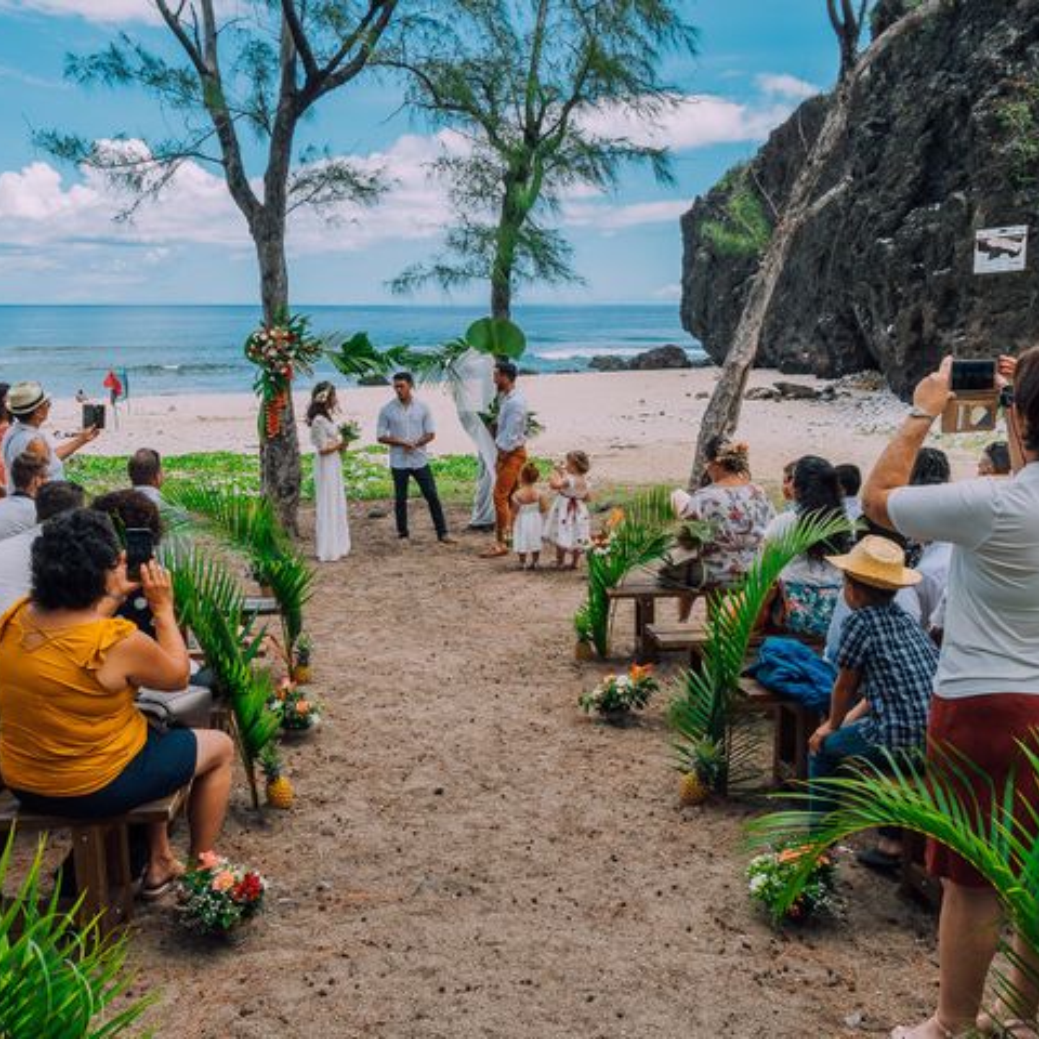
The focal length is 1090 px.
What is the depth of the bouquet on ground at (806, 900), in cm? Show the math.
Opposite edges: (746, 886), (838, 886)
Physical size ≈ 35.6 cm
Apparent size = 838 − 746 = 92 px
Depth = focal length × physical size / apparent size = 1090 × 35.6 / 92 = 421.8 cm
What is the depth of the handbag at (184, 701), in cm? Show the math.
Opposite edges: (137, 699), (219, 699)
Physical size ≈ 36.7 cm
Apparent size = 219 − 137 = 82 px
Depth = focal length × physical size / apparent size = 1090 × 36.7 / 82 = 487.8 cm
